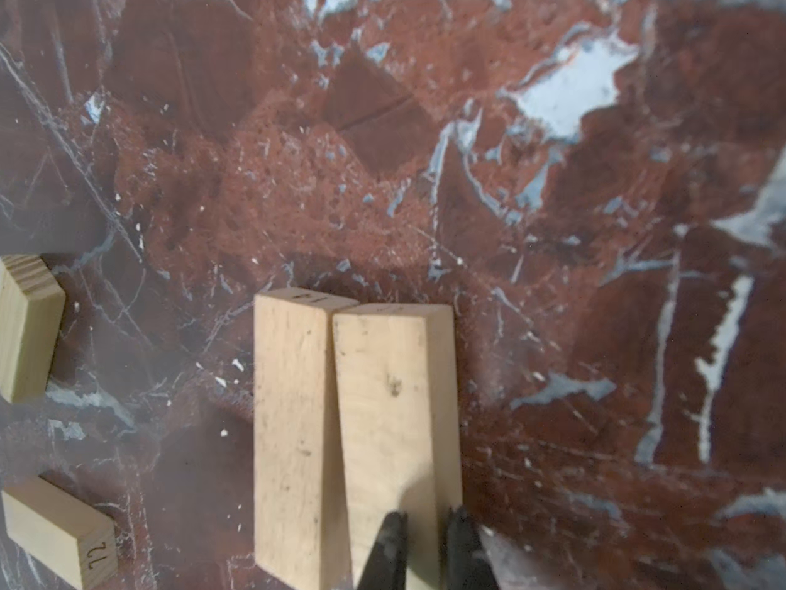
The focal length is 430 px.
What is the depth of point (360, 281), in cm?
11.2
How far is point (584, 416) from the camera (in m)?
0.089
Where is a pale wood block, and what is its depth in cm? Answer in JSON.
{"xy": [58, 533], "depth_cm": 18.8}
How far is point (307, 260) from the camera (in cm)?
12.0
